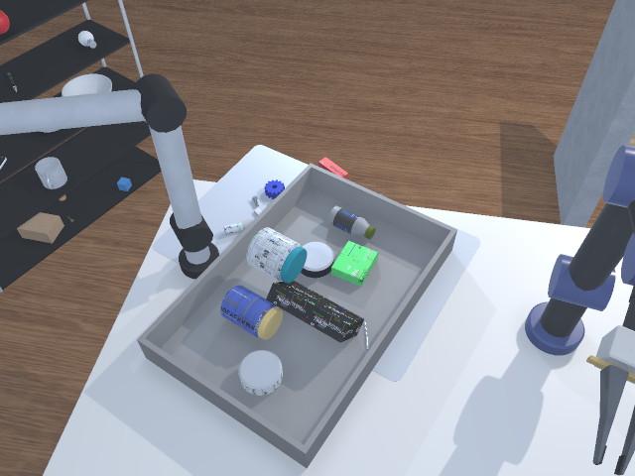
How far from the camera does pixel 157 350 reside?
3.659ft

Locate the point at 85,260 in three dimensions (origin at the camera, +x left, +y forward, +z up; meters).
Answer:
(0.919, 2.301, -0.089)

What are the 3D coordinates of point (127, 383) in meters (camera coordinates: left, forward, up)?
(0.378, 1.155, -0.289)

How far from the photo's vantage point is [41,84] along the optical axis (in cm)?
197.7

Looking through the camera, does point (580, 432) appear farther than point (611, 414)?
Yes

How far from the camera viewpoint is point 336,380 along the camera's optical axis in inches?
45.23

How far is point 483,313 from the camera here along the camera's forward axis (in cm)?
124.7

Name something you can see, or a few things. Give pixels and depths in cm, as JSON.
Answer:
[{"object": "jar", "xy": [276, 255], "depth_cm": 118.9}, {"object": "gear", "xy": [274, 188], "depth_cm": 146.7}, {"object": "bottle", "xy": [350, 223], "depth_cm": 135.7}, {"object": "box", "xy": [354, 263], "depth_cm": 129.9}]

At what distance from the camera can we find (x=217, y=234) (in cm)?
139.9

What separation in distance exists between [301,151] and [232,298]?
1603 mm

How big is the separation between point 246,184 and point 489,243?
2.049ft

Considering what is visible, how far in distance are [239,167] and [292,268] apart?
457 millimetres

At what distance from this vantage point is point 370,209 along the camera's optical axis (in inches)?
55.69

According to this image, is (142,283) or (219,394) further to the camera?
(142,283)

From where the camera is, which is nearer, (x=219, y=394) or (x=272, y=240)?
(x=219, y=394)

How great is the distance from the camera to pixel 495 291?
1.285 meters

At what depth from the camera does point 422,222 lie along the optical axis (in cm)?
133.7

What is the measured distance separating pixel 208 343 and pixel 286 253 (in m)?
0.249
